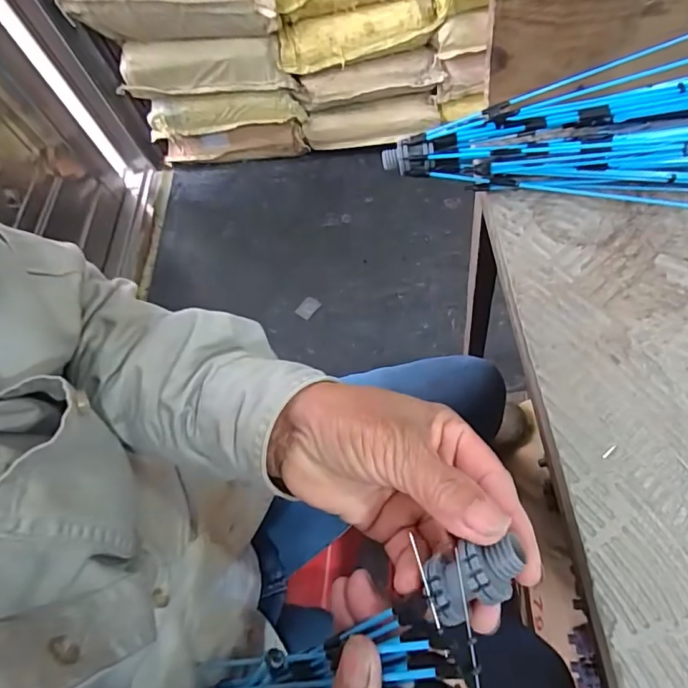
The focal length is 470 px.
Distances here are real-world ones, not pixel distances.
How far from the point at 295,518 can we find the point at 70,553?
245 mm

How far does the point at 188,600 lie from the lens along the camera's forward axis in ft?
1.084

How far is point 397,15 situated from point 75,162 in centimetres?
94.2

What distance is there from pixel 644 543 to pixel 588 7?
13.51 inches

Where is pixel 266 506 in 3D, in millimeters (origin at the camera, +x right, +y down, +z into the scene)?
(-62, 138, 432)

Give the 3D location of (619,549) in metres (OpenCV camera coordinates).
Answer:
(0.137, 0.101, 0.222)

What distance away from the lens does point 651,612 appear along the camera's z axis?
20.9 centimetres

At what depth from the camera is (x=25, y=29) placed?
3.664ft

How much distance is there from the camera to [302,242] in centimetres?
132.6

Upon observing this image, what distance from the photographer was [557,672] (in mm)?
409

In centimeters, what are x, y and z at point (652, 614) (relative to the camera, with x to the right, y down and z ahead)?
(14.4, 12.6, 20.8)

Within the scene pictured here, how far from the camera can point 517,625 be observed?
1.471 ft

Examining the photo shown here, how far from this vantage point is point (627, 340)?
26.6cm

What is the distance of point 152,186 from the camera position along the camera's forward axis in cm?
149.6

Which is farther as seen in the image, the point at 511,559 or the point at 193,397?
the point at 193,397

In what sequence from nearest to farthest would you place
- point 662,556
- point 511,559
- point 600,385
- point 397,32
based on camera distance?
point 511,559
point 662,556
point 600,385
point 397,32

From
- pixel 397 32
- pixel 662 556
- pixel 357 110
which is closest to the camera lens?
pixel 662 556

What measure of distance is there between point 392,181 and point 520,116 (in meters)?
1.071

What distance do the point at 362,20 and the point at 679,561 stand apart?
4.295 ft

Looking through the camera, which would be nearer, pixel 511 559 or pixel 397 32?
pixel 511 559

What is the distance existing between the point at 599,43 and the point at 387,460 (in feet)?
1.136

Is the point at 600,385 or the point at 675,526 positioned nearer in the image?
the point at 675,526

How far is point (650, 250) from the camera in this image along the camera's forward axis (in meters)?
0.290
